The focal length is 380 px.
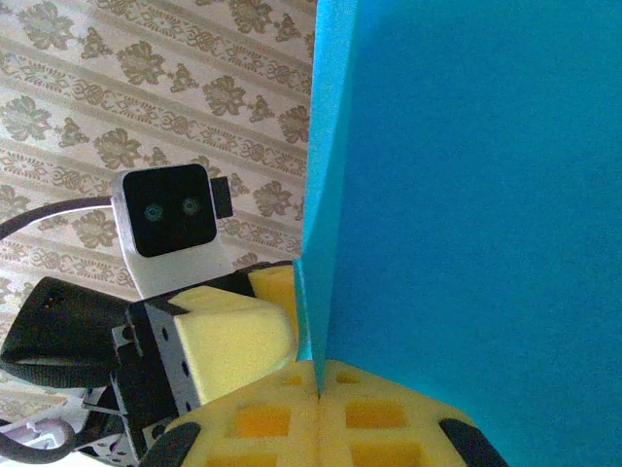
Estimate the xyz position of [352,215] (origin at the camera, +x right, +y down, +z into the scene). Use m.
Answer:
(0.014, -0.006, 0.139)

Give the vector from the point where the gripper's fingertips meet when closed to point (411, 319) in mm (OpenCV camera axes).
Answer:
(35, -4, 47)

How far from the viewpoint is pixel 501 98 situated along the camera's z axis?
0.149 metres

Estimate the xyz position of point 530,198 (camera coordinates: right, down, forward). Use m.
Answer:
(0.085, -0.013, 0.148)

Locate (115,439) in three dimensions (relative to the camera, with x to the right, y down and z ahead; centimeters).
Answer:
(-14.2, 14.8, 26.9)

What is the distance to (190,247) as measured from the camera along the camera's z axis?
198 millimetres

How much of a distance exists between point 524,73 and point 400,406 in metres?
0.142

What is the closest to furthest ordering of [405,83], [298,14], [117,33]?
[405,83] < [117,33] < [298,14]

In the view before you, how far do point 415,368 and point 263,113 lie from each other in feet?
1.971

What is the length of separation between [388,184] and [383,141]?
16mm

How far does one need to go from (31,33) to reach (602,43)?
705 millimetres

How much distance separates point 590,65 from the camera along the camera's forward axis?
149 millimetres

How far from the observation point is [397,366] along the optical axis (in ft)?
0.442

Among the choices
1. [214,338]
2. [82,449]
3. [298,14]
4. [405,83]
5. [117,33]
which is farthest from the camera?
[298,14]

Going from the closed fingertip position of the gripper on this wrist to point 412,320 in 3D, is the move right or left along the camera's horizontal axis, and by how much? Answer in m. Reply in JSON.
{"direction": "right", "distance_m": 0.035}

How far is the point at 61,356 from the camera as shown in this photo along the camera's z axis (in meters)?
0.206

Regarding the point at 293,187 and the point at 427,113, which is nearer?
the point at 427,113

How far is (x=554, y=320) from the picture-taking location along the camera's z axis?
0.474 feet

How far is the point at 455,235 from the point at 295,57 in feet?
1.974

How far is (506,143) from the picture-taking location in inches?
5.83

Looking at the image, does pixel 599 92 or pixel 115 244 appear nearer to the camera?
pixel 599 92

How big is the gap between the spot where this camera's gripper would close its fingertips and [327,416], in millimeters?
29

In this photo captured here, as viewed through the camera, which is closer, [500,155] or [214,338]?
[214,338]

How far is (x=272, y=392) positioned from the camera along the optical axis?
7.3 centimetres

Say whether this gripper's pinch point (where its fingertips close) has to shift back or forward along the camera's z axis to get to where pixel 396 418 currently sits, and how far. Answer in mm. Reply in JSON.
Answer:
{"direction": "back", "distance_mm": 24}

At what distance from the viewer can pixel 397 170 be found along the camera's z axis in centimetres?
14.3

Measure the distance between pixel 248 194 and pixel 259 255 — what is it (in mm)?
117
